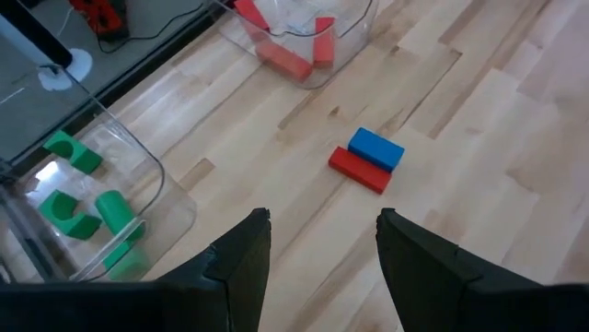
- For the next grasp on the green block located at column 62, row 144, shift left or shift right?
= left
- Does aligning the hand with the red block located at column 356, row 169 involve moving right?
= Yes
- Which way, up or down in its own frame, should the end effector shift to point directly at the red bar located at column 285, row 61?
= up
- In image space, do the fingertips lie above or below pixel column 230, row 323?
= Above
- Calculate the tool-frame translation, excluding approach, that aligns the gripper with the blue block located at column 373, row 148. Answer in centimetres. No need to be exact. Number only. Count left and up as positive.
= (-8, -4)
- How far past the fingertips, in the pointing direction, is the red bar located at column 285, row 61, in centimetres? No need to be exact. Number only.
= 36
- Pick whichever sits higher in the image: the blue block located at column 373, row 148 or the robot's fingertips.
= The blue block located at column 373, row 148
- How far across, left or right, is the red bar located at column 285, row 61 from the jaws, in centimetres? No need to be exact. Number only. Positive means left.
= 3
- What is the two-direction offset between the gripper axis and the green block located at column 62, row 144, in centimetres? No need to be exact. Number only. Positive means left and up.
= (33, -5)
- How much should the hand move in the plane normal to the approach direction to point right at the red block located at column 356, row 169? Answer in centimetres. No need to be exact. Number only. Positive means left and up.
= (-6, -7)
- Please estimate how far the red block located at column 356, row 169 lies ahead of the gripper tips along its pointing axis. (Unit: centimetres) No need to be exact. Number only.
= 24
